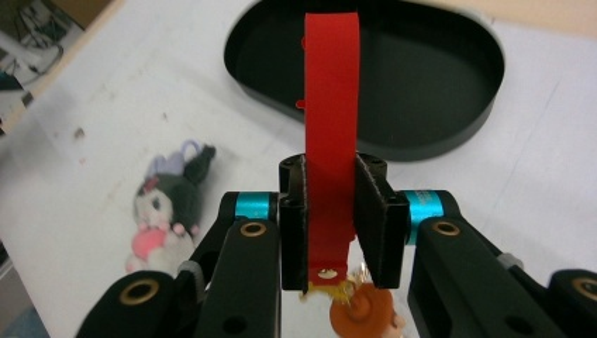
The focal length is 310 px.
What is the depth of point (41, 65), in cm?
170.4
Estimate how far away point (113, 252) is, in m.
0.330
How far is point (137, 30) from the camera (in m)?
0.510
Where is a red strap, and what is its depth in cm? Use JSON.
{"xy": [332, 48], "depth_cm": 7.9}
